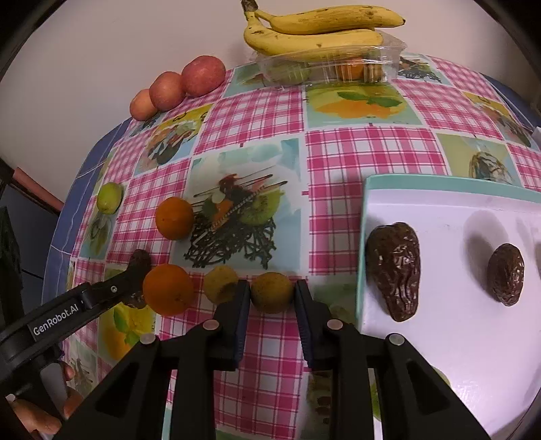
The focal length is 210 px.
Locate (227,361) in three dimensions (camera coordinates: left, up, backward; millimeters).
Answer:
(16, -48, -66)

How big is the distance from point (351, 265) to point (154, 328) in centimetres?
17.3

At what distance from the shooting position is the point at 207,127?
9.00 inches

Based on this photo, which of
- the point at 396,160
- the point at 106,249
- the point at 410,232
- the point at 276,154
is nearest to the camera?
the point at 410,232

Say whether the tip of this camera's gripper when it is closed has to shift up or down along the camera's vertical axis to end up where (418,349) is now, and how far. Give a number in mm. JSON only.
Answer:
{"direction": "down", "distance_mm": 36}

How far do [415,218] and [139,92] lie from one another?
50.2 centimetres

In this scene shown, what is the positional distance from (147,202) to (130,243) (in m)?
0.052

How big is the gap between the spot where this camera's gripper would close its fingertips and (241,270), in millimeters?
31

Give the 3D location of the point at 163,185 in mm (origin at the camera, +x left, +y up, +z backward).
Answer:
(125, 54, -216)

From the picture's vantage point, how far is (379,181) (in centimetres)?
11.3

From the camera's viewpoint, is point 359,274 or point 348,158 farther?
point 348,158

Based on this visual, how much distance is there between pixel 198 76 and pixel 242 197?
0.252 meters

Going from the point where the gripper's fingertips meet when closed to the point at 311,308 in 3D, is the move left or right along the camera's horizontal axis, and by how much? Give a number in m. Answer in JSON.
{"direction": "right", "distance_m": 0.019}

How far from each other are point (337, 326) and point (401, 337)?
0.029 meters

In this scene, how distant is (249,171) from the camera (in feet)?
0.590

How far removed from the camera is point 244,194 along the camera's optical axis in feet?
0.570

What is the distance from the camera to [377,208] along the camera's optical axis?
12.9cm

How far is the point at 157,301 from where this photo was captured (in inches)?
4.86

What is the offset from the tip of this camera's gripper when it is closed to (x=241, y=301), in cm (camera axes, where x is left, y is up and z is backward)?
(1.5, 0.2, 3.0)

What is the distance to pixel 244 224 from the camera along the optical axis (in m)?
0.162

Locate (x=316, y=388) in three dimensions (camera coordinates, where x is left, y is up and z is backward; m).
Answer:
(-0.030, -0.099, -0.103)

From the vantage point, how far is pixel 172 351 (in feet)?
0.219

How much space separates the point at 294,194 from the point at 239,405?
166mm

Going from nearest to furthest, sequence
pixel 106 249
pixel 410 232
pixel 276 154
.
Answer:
pixel 410 232
pixel 276 154
pixel 106 249

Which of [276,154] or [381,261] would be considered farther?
[276,154]

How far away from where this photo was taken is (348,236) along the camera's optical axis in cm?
13.4

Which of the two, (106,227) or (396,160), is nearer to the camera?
(396,160)
